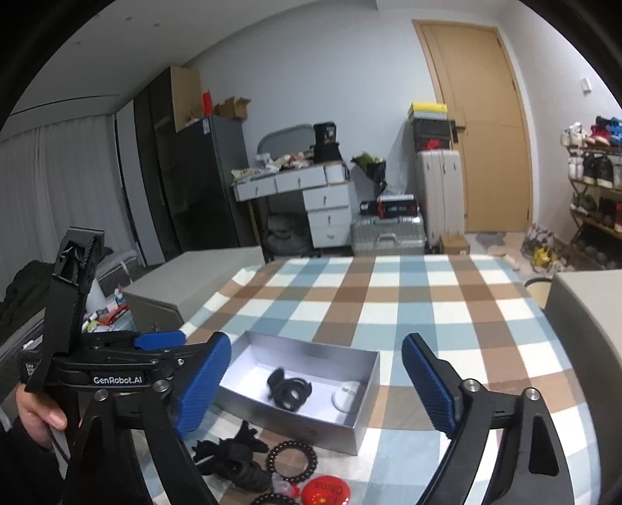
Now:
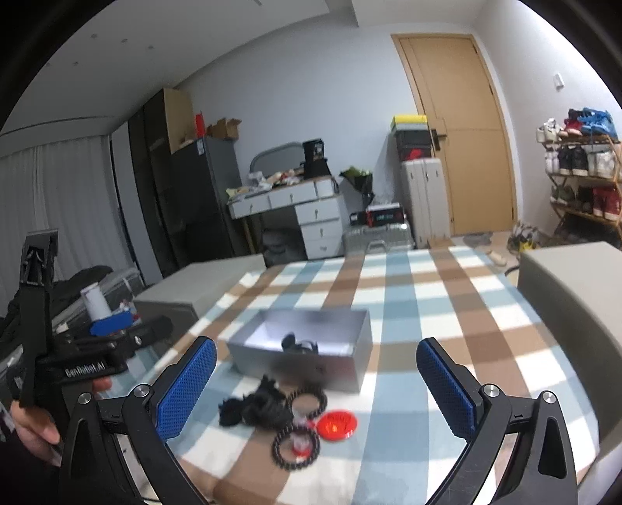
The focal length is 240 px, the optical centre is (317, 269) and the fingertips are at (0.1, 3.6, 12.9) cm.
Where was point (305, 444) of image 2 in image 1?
out of view
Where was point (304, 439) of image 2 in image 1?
out of view
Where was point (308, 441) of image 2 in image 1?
out of view
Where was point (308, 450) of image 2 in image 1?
out of view
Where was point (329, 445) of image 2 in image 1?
out of view
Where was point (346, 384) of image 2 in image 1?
[342, 445]
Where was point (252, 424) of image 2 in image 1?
[228, 479]
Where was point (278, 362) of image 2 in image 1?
[260, 410]
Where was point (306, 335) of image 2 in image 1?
[298, 369]
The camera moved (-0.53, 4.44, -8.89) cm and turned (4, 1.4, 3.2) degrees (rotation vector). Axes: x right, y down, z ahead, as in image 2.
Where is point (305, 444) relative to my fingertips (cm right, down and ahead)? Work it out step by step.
Same point in image 1: out of view, so can't triangulate
Estimated depth ≈ 19.1 cm
Right of the camera ≈ -1.3 cm
Down from the camera ≈ 17.4 cm
From the fingertips = (right, down, depth) - fingertips = (-1.3, 17.4, 19.1) - (0.1, 3.6, 12.9) = (-1.4, 13.8, 6.2) cm
Is that point where the fingertips would close? no
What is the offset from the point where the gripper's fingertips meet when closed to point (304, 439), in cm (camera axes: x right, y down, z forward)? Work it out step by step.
Same point in image 1: out of view, so can't triangulate
Estimated depth ≈ 19.6 cm
Right of the camera ≈ -1.4 cm
Down from the camera ≈ 17.1 cm
From the fingertips = (right, down, depth) - fingertips = (-1.4, 17.1, 19.6) - (0.1, 3.6, 12.9) = (-1.5, 13.5, 6.7) cm
Is that point where the fingertips would close? no
